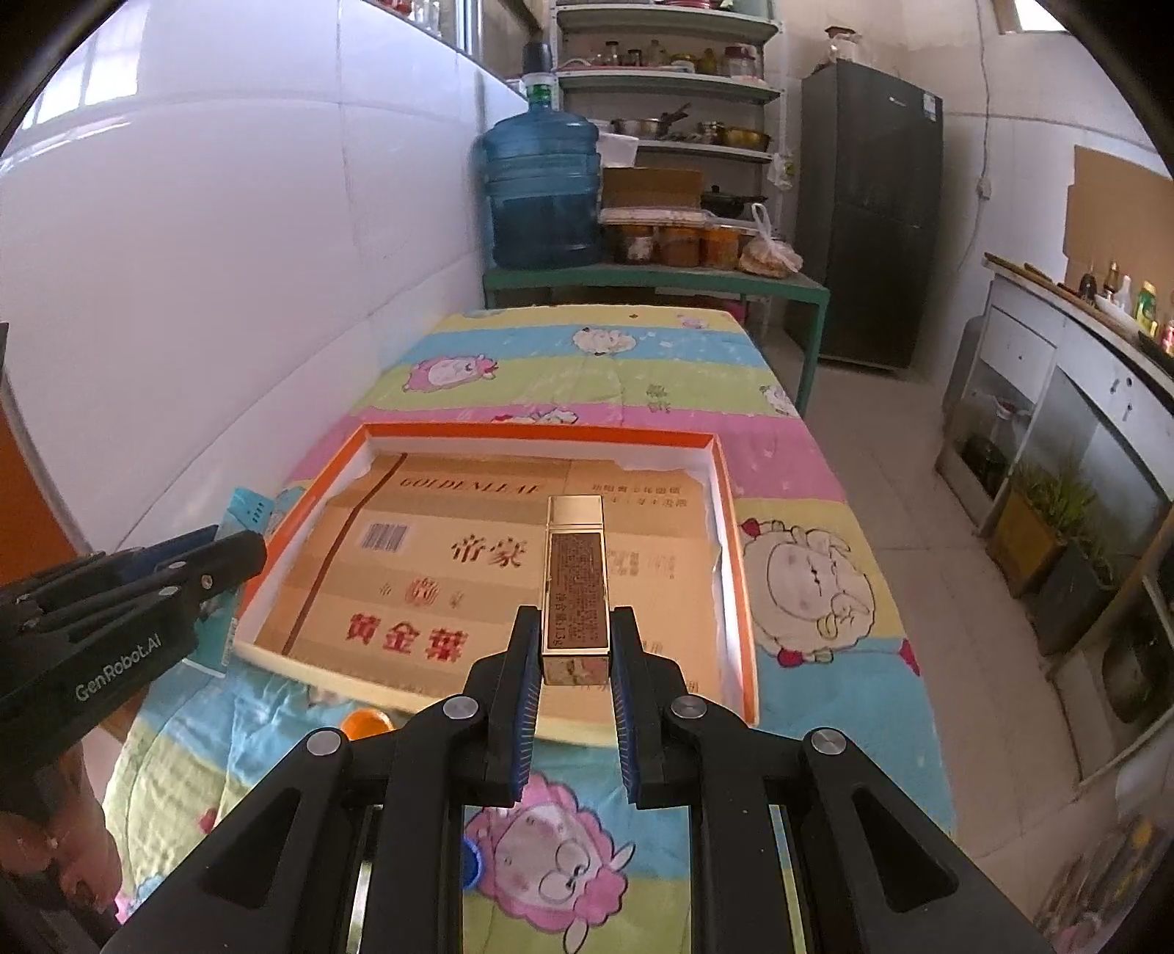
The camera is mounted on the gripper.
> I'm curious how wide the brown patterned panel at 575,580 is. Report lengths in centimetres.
1.5 centimetres
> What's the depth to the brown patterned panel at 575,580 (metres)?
0.124 metres
